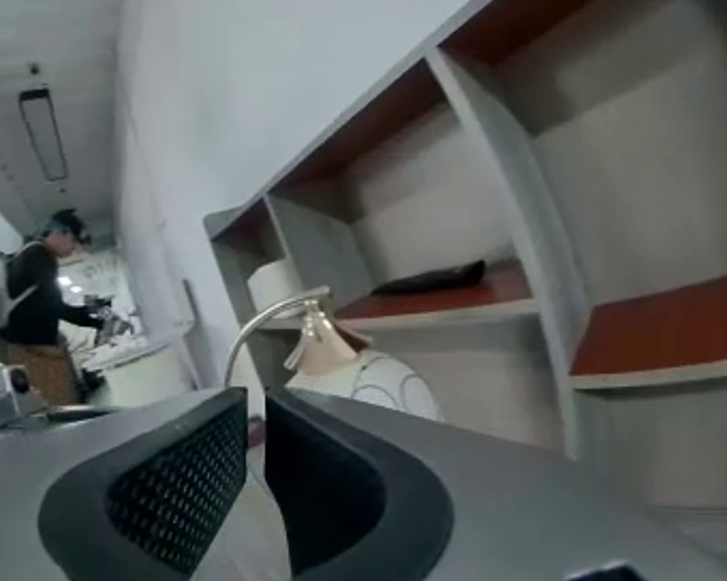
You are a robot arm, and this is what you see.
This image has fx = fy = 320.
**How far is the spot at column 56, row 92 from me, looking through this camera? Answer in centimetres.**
approximately 128.2 centimetres

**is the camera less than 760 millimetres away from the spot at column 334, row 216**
yes

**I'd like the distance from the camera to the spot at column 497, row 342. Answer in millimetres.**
approximately 445 millimetres

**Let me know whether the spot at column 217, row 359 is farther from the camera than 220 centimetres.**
no

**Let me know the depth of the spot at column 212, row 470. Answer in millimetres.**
approximately 87 millimetres

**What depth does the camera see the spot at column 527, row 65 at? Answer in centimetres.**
approximately 28.7 centimetres

